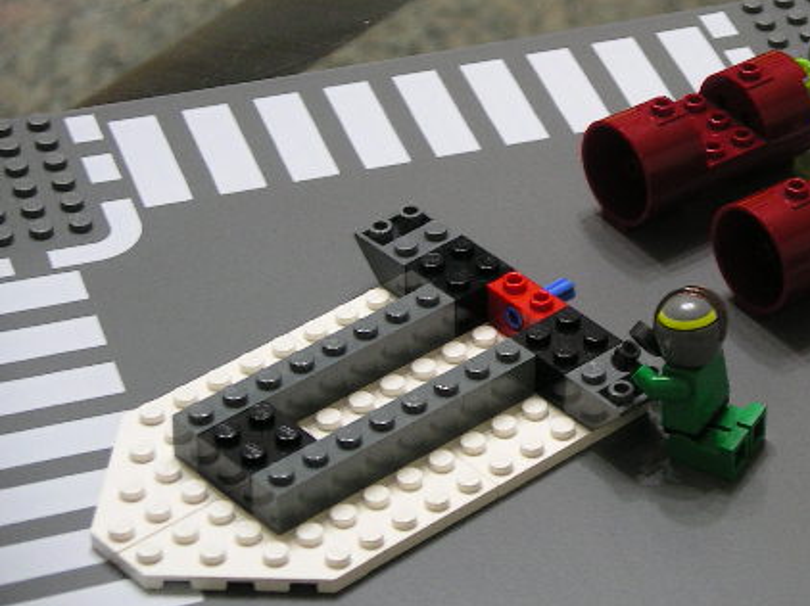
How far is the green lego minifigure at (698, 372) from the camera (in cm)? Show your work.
Endpoints: (663, 297), (736, 481)
Real span ≈ 3.8 cm
Span in pixels = √((736 - 663)² + (481 - 297)²) = 198 px
Focal length ≈ 3470 px
Depth = focal length × real span / span in pixels = 3470 × 3.8 / 198 = 66.6 cm
